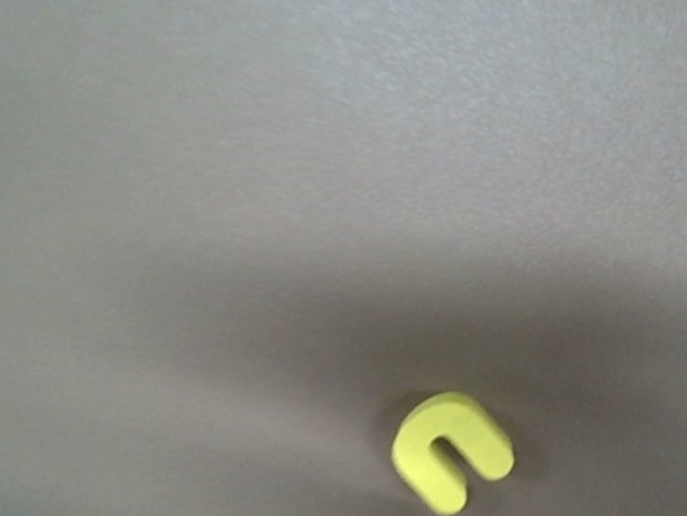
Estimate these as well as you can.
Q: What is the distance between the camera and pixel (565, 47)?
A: roughly 14.7 centimeters
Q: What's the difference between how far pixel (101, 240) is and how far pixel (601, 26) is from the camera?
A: roughly 2.7 centimeters
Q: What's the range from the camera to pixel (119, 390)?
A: roughly 17.6 centimeters
